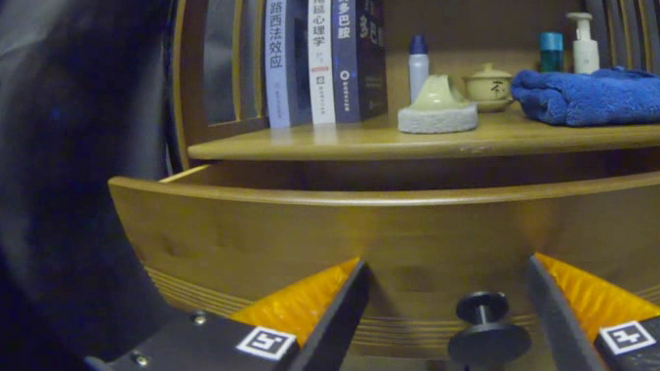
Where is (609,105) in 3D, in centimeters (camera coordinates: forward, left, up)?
(19.0, -23.7, 7.5)

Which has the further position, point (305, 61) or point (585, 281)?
point (305, 61)

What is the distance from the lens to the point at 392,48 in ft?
1.694

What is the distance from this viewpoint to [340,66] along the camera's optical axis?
405 millimetres

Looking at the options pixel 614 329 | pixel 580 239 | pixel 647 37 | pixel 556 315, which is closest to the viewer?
pixel 614 329

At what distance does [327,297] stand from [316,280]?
0.045 feet

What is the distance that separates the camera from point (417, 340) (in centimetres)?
17.0

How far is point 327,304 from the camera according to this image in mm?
120

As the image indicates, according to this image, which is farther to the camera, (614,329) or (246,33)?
(246,33)

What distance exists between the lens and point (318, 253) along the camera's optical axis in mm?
167

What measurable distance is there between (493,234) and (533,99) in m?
0.230

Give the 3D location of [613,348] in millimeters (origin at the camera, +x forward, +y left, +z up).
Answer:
(49, -66, -56)

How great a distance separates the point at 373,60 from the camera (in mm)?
462

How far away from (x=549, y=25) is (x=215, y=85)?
2.216 ft

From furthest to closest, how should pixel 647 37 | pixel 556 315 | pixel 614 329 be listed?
pixel 647 37 > pixel 556 315 > pixel 614 329

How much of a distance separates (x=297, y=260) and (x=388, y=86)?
45.8cm

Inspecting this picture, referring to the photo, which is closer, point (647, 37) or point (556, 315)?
point (556, 315)

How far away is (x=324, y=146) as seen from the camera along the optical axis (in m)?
0.248

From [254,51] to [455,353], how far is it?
44.1 cm

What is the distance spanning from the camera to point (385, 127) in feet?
1.106

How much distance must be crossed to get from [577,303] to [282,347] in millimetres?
102

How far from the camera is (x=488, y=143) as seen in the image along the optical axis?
0.208m

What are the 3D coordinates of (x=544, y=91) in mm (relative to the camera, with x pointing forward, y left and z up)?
(244, -202, 103)
